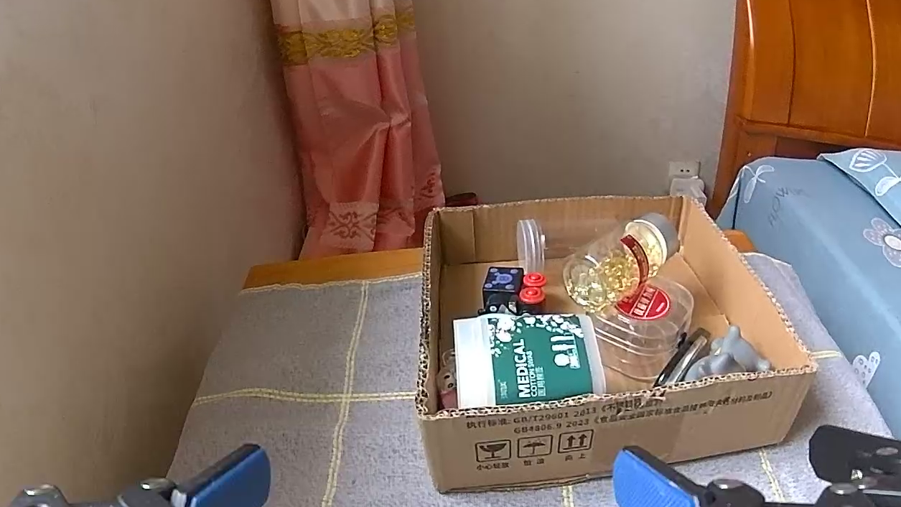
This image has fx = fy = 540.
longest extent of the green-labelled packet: 3 inches
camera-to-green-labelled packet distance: 12 inches
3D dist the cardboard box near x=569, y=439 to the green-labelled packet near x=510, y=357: 2 inches
